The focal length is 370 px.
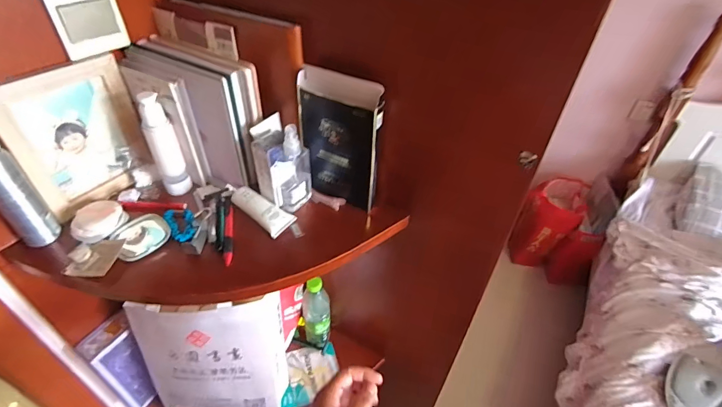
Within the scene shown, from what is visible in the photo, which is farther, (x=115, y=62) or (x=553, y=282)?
(x=553, y=282)

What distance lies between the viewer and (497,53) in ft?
1.364

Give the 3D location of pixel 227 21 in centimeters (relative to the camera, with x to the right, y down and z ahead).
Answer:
(-18.5, -25.2, 50.5)

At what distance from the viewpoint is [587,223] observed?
1.768 metres

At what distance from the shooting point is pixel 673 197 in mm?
1508

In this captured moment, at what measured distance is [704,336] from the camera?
3.599 ft

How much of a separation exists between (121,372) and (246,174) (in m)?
0.547

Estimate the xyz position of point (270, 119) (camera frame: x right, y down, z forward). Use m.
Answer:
(-0.138, -0.128, 0.560)

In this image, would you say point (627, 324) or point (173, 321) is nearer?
point (173, 321)

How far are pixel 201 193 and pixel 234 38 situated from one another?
9.61 inches

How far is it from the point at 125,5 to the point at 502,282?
1.798 meters

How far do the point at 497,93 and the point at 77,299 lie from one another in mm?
732

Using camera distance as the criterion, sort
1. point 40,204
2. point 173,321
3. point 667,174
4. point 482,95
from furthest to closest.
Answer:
point 667,174 → point 173,321 → point 40,204 → point 482,95

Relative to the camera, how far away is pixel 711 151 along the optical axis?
1.450m

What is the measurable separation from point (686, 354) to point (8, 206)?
1564 millimetres

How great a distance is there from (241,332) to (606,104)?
1722 millimetres

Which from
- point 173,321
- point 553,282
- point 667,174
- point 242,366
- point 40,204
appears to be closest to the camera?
point 40,204

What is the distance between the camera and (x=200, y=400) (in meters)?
0.739

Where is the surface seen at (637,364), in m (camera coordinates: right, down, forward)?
(0.761, 0.444, 1.049)

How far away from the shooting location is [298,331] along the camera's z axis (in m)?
0.942

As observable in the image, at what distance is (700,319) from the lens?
112.1cm

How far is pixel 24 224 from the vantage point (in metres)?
0.480
